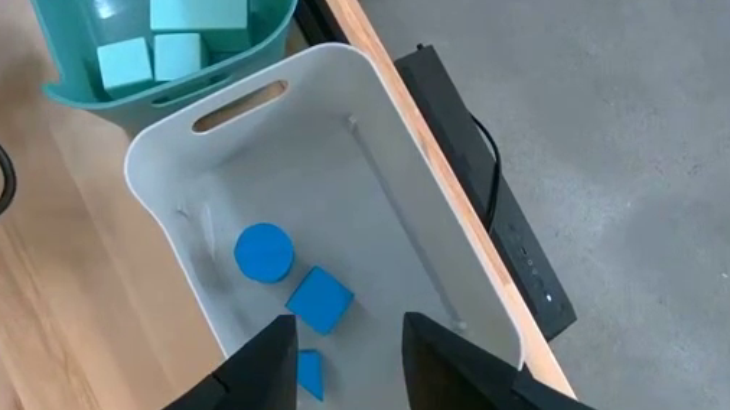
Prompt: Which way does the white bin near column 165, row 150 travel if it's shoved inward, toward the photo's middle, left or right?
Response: right

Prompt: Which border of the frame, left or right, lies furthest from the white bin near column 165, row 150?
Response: right

